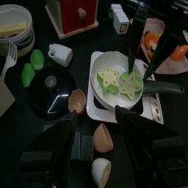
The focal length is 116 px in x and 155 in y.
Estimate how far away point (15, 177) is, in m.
0.21
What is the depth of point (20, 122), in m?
0.25
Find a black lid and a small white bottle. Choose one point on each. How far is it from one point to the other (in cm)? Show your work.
Black lid: at (50, 92), depth ≈ 26.7 cm
Small white bottle: at (60, 53), depth ≈ 30.2 cm
Offset across the image ≈ 7.9 cm
Depth offset = 30.2 − 26.7 = 3.5 cm
Total distance = √(offset across the image² + depth offset²) = √(7.9² + 3.5²) = 8.6 cm
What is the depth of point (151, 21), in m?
0.45
